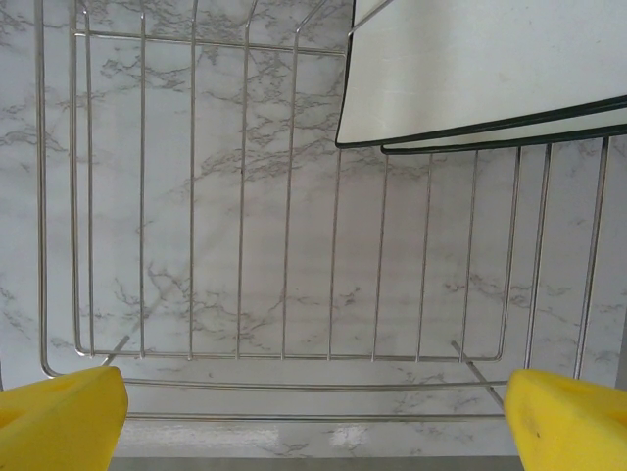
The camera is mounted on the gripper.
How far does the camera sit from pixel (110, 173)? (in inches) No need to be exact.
around 10 in
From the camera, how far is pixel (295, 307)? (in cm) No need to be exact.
around 27 cm
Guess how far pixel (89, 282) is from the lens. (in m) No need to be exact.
around 0.26 m
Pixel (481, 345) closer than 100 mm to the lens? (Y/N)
N
